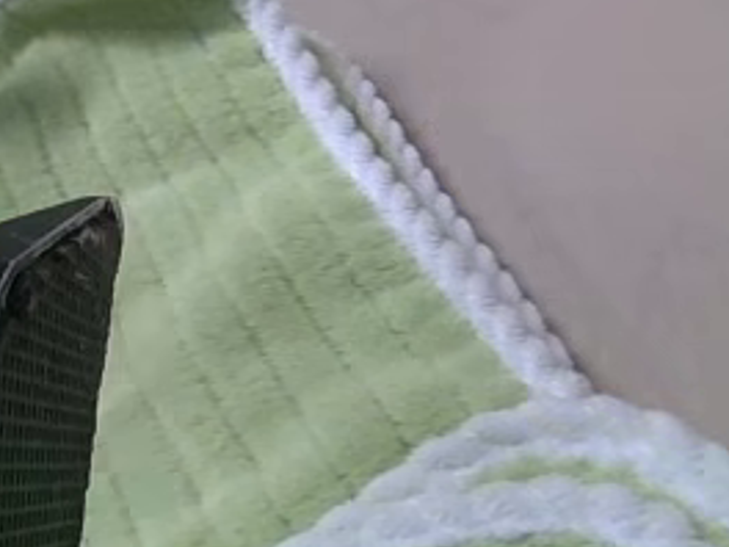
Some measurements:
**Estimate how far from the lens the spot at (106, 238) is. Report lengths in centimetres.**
Approx. 10.2 centimetres

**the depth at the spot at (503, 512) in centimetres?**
Approx. 18.4 centimetres

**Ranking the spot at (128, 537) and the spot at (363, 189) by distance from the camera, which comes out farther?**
The spot at (363, 189)

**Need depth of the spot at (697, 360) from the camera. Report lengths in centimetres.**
Approx. 20.1 centimetres

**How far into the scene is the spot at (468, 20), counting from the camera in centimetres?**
Approx. 29.3 centimetres

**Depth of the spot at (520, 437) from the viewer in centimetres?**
Approx. 19.8 centimetres

